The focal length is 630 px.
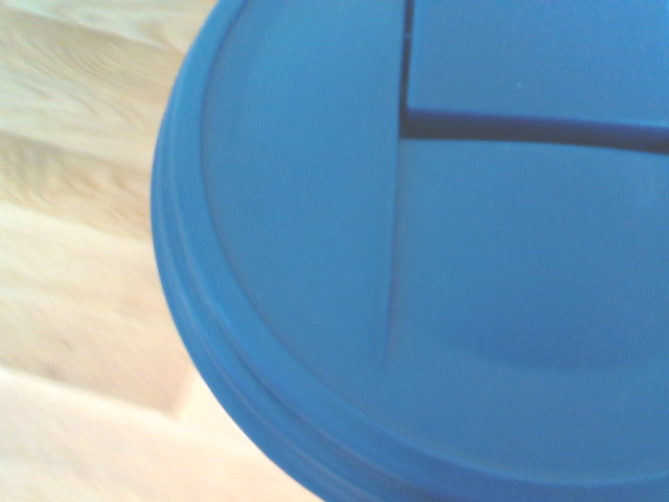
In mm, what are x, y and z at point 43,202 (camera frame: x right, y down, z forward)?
(-190, -28, 415)

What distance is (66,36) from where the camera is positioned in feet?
1.523

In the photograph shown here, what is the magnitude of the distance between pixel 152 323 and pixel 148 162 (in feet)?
0.369

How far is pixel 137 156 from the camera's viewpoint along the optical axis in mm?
431

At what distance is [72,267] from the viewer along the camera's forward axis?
40.0 cm

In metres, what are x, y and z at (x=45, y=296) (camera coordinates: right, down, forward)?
(-0.178, 0.032, 0.393)

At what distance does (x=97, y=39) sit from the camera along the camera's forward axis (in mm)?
465

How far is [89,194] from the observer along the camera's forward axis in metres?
0.419

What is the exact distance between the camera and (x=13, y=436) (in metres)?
0.362

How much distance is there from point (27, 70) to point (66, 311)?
0.598 ft

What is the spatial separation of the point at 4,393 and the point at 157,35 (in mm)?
267

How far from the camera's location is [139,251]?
16.01 inches

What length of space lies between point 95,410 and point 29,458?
42 millimetres

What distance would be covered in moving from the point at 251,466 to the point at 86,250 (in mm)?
170

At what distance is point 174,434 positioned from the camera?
367 millimetres

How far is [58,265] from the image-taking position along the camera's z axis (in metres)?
0.400

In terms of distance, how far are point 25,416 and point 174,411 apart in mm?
83

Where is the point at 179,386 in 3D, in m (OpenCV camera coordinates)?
(-0.093, 0.084, 0.378)
